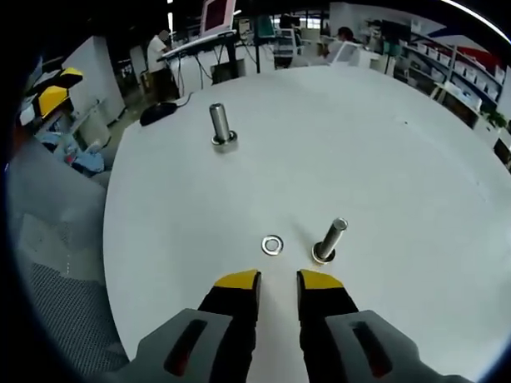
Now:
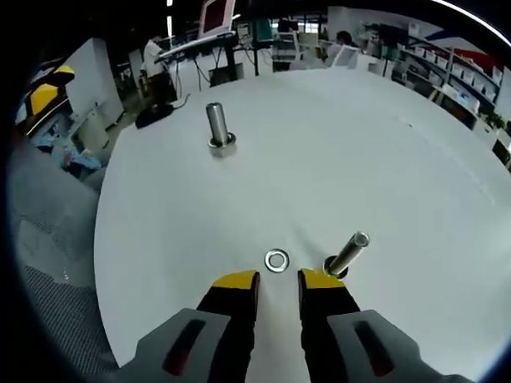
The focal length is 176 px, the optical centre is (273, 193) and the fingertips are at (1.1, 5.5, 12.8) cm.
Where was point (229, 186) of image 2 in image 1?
[231, 180]
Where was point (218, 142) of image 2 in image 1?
[221, 140]
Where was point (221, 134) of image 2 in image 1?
[224, 132]
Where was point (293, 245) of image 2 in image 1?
[288, 233]
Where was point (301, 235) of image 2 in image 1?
[297, 226]
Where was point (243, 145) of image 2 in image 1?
[244, 141]
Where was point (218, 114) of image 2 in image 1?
[220, 114]
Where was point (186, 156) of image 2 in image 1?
[190, 152]
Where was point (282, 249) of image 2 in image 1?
[278, 236]
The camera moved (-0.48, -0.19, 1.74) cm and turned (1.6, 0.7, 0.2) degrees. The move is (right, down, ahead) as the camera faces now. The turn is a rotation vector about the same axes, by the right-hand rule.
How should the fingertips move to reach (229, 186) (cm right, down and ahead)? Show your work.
In image 1: (231, 180)
Lens distortion: small
With the camera's turn undone = (231, 180) rotated by (-1.6, -0.7, -0.2) degrees = (229, 185)
Parallax in y = 185 - 186 = -1 px, too small to triangulate
Estimated depth ≈ 18.0 cm
Right of the camera = (x - centre x) · depth / focal length = (229 - 273) · 18.0 / 176 = -4.5 cm
Down from the camera = (y - centre y) · depth / focal length = (186 - 193) · 18.0 / 176 = -0.7 cm
Offset = (right, down, depth) - fingertips = (-4.5, -0.7, 18.0) - (1.1, 5.5, 12.8) = (-5.6, -6.2, 5.2) cm
Between the fingers? no
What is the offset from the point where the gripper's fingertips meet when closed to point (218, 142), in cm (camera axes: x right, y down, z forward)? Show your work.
In image 1: (221, 140)
Lens distortion: small
With the camera's turn undone = (221, 140) rotated by (-1.6, -0.7, -0.2) degrees = (219, 145)
Parallax in y = 145 - 142 = 3 px, too small to triangulate
Estimated depth ≈ 20.4 cm
Right of the camera ≈ -6.8 cm
Down from the camera ≈ -6.3 cm
Offset = (right, down, depth) - fingertips = (-6.8, -6.3, 20.4) - (1.1, 5.5, 12.8) = (-7.9, -11.8, 7.6) cm
Between the fingers? no
